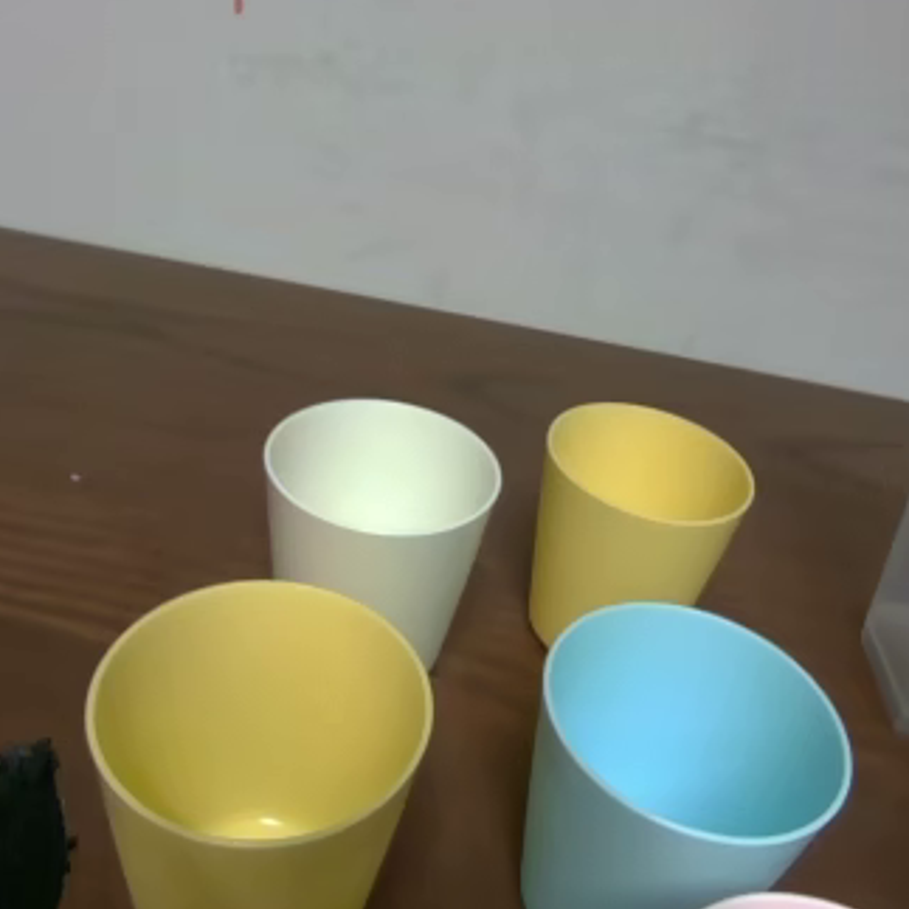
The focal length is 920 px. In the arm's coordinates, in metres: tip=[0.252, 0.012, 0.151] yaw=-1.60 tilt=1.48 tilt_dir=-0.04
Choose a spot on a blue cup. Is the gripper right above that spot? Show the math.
Blue cup: at (690, 752)
Where the gripper would land: below the picture
Gap right in the picture ≈ 0.088 m
Gap up in the picture ≈ 0.123 m
Picture right, in the arm's axes = (cos(yaw), sin(yaw)) = (cos(-1.60), sin(-1.60)) = (-0.029, -1.000)
Picture up, in the arm's axes = (-sin(yaw), cos(yaw)) = (1.000, -0.029)
Move = gap right · picture right + gap up · picture up = 0.088 · (-0.029, -1.000) + 0.123 · (1.000, -0.029) = (0.120, -0.092) m
Target = tip + move = (0.252, 0.012) + (0.120, -0.092) = (0.372, -0.080) m
Distance to move = √(0.120² + (-0.092)²) = 0.151 m
Lined up (within 0.02 m)? 0.151 ≥ 0.02, so no
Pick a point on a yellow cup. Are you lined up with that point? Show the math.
Yellow cup: at (648, 482)
Where the gripper would land: below the picture
Gap right in the picture ≈ 0.086 m
Gap up in the picture ≈ 0.238 m
Picture right, in the arm's axes = (cos(yaw), sin(yaw)) = (cos(-1.60), sin(-1.60)) = (-0.029, -1.000)
Picture up, in the arm's axes = (-sin(yaw), cos(yaw)) = (1.000, -0.029)
Move = gap right · picture right + gap up · picture up = 0.086 · (-0.029, -1.000) + 0.238 · (1.000, -0.029) = (0.236, -0.093) m
Target = tip + move = (0.252, 0.012) + (0.236, -0.093) = (0.488, -0.081) m
Distance to move = √(0.236² + (-0.093)²) = 0.254 m
Lined up (within 0.02 m)? 0.254 ≥ 0.02, so no
